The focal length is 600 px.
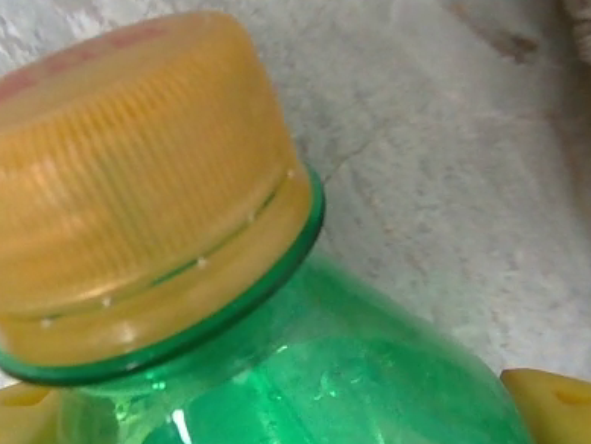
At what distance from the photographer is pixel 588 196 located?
0.453ft

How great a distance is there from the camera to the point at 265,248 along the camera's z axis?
63mm

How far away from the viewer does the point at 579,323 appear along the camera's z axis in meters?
0.15

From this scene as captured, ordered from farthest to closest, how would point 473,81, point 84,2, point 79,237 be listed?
point 473,81
point 84,2
point 79,237

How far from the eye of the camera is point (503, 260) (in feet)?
0.46

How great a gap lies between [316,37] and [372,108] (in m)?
0.02

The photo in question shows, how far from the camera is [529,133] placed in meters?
0.13

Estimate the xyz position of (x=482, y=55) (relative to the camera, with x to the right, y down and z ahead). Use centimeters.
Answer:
(3.8, -3.4, 11.8)

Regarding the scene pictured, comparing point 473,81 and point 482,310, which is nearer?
point 473,81

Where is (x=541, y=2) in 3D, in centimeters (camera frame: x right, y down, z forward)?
(5.0, -4.5, 11.6)

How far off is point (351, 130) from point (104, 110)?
6.8 cm

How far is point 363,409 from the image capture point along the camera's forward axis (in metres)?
0.06

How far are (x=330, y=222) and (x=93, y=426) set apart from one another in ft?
0.22

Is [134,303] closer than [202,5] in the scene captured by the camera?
Yes

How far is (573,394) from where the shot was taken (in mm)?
81

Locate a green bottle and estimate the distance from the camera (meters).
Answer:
(312, 415), 0.061 meters

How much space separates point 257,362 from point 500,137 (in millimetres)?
87

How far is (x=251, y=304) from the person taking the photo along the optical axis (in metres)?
0.06
